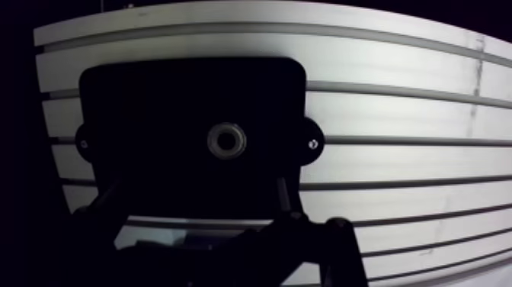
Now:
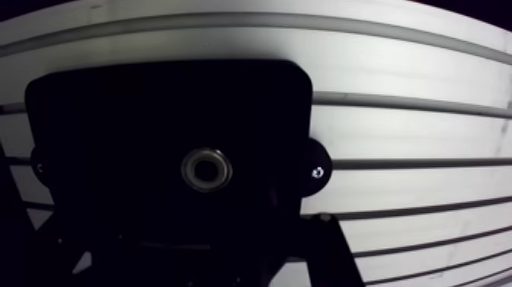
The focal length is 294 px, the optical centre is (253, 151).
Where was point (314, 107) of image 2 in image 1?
[308, 93]
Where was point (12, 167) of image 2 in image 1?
[54, 146]
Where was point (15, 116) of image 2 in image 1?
[63, 101]
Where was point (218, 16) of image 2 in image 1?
[236, 24]
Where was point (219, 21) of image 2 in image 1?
[237, 28]
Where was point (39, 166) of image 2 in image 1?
[82, 142]
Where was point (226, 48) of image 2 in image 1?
[243, 48]
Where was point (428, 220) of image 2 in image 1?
[412, 193]
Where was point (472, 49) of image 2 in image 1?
[439, 46]
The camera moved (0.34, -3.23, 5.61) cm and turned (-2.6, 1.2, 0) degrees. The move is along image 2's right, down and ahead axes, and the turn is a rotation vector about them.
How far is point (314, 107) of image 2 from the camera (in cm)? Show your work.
Match in image 1: (308, 93)
Lens distortion: small
Without the rotation = (308, 93) rotated by (2.6, -1.2, 0) degrees = (302, 79)
Parallax in y = 79 - 107 = -28 px
Pixels from centre = 79 - 151 = -72 px
Depth = (focal length * move down - pixels from centre * move ahead) / parallax = (294 * (-3.23) - (-72) * 5.61) / (-28) = (-949.62 - (-403.92)) / (-28) = -545.7 / (-28) = 19.5 cm
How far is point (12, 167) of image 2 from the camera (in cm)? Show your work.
Match in image 1: (54, 146)
Lens distortion: too large to triangulate
Depth ≈ 20.7 cm
